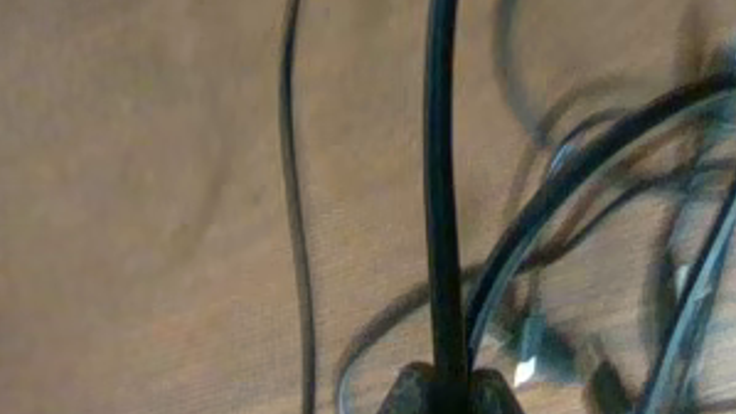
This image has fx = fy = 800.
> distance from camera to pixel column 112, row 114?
~31.2 cm.
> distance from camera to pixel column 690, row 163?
~26.4 cm.
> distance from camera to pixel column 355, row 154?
~29.1 cm.
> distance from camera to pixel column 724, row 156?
~26.1 cm.
